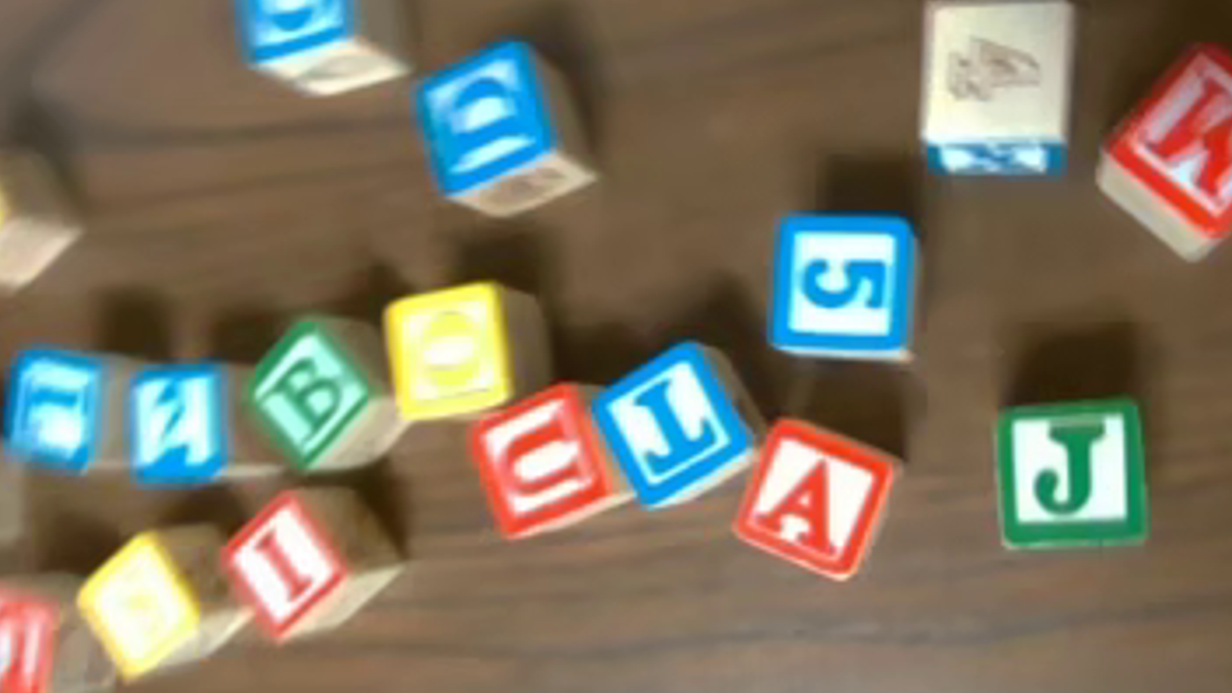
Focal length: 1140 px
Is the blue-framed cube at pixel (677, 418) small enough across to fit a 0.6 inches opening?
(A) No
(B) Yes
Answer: (A) No
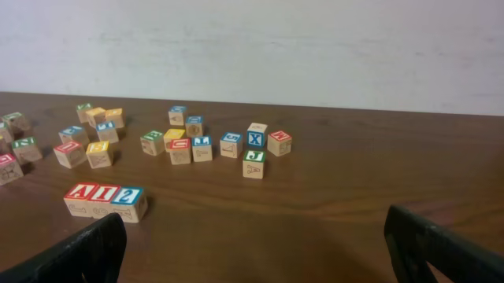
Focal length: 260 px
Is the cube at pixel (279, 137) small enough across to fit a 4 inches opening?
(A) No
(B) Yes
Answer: (B) Yes
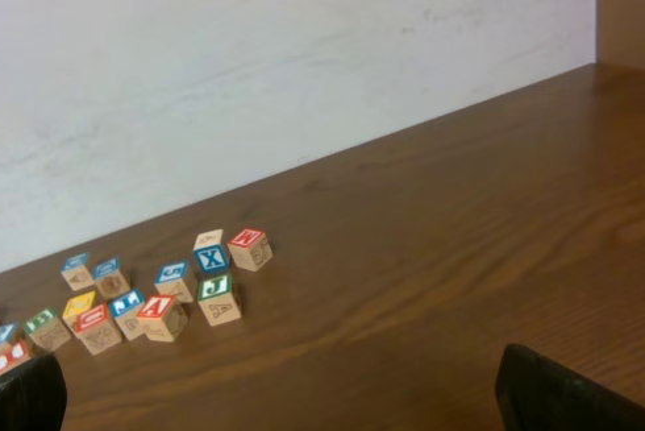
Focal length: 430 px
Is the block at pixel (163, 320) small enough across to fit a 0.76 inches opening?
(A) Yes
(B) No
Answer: (B) No
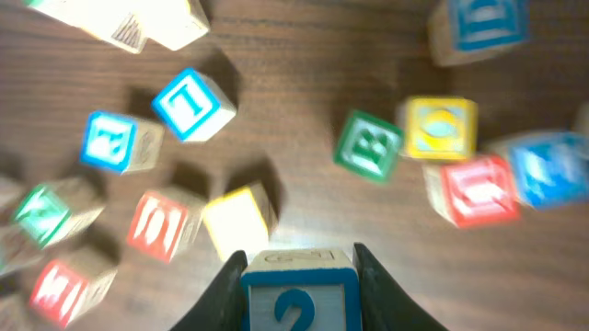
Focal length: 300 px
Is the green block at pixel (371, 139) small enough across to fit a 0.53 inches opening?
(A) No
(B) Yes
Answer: (A) No
